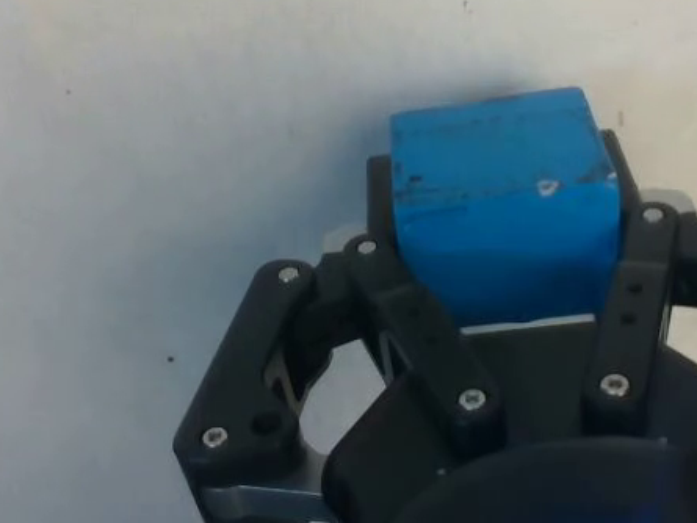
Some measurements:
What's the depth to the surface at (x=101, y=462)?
361mm

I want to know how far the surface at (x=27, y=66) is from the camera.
275mm

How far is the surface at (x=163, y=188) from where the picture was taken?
295mm

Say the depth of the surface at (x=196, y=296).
318mm

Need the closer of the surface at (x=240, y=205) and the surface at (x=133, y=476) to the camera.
the surface at (x=240, y=205)

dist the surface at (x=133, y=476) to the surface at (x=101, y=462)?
14mm

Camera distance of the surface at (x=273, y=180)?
293mm

